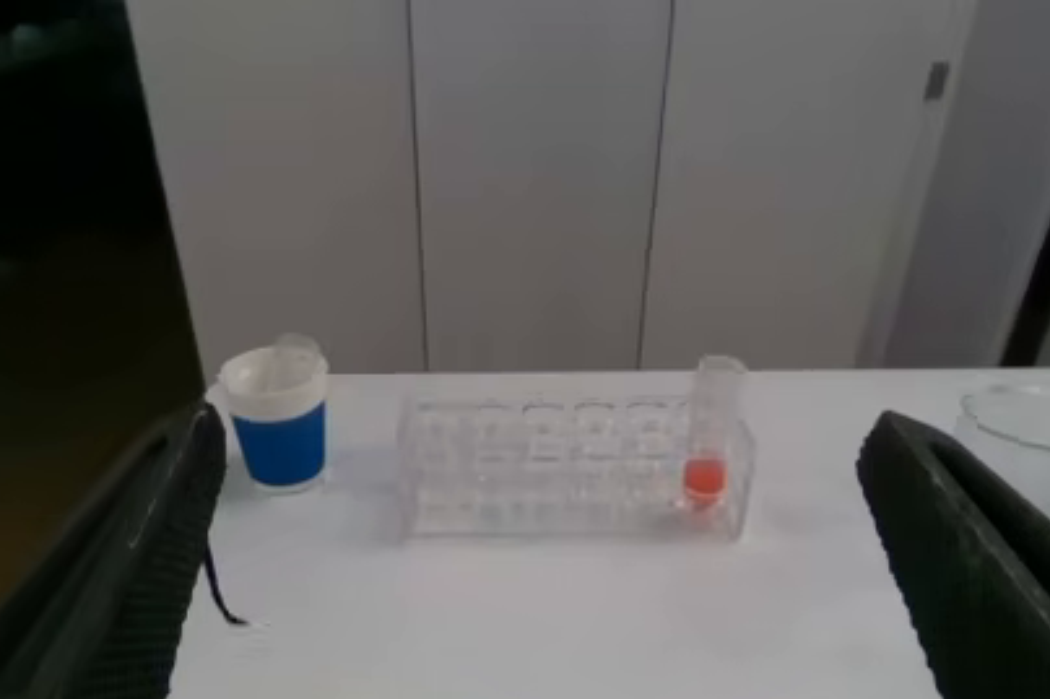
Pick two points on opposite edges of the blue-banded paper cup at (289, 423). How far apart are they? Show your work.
Physical size ≈ 10.7 cm
Edge pixels: (264, 348), (309, 484)
Size in the image = √((309 − 264)² + (484 − 348)²) = 143 px
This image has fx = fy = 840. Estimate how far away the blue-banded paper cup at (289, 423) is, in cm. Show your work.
Distance = focal length × physical size / size in the image = 840 × 10.7 / 143 = 62.9 cm
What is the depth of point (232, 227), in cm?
134.0
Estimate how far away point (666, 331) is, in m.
1.488
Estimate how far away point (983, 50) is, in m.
1.192
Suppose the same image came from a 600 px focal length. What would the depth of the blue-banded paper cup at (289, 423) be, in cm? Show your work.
Distance = focal length × physical size / size in the image = 600 × 10.7 / 143 = 44.9 cm
